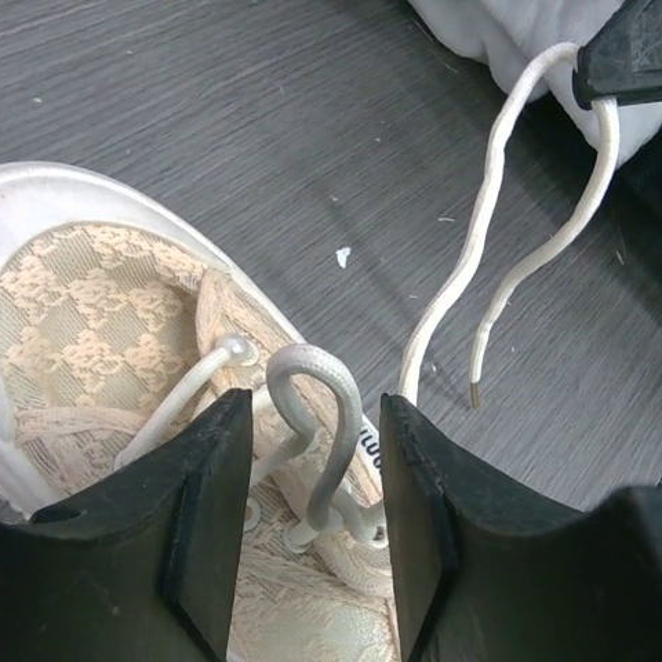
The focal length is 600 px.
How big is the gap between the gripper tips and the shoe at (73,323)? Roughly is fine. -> 7 cm
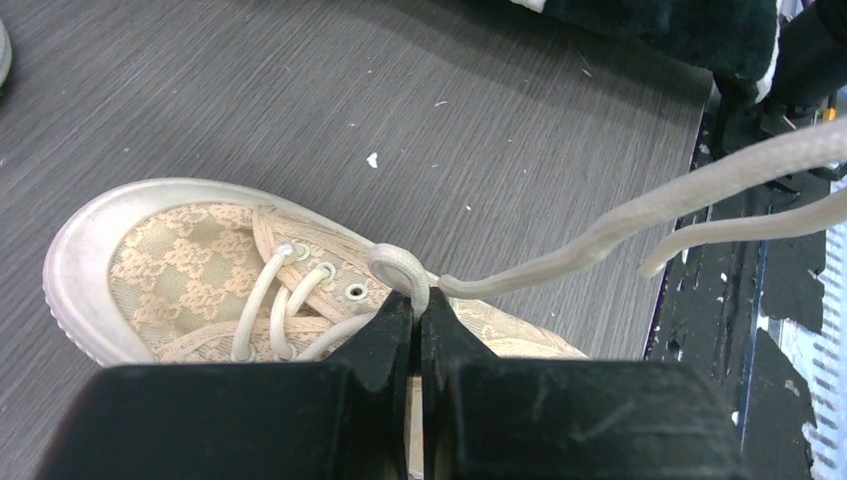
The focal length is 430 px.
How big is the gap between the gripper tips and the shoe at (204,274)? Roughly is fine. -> 9 cm
